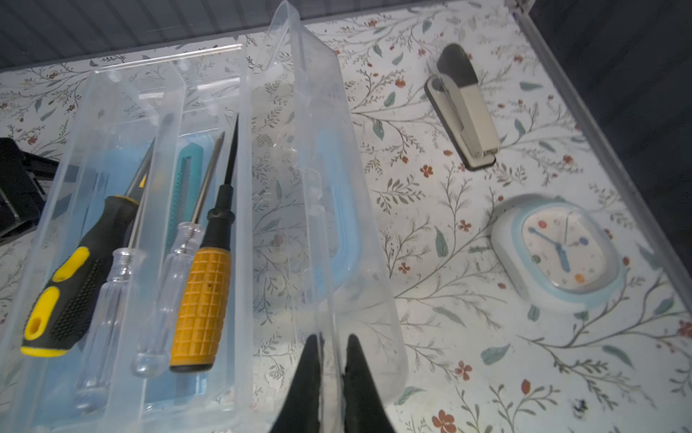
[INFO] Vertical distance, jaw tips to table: 17.5 cm
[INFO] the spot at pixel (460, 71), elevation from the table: 5.4 cm
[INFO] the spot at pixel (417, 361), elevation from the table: 0.0 cm
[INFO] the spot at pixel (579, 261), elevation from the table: 2.8 cm
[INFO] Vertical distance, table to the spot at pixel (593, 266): 2.8 cm
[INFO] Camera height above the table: 28.1 cm
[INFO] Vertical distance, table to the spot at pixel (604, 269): 2.8 cm
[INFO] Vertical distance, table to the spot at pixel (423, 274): 0.0 cm
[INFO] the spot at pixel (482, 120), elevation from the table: 4.1 cm
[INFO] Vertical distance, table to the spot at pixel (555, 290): 3.7 cm
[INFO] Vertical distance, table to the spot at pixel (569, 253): 2.8 cm
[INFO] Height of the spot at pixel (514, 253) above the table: 3.3 cm
